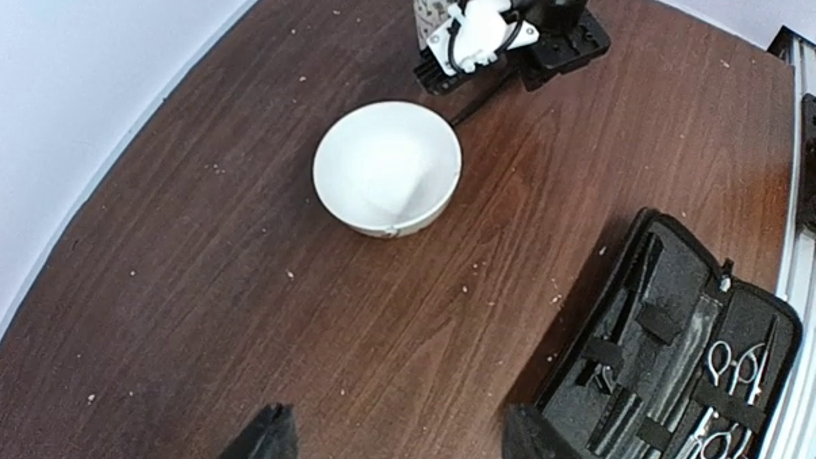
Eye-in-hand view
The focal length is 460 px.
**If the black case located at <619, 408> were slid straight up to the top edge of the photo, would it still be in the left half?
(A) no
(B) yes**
(A)

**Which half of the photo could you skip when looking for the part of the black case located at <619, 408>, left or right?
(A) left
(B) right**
(A)

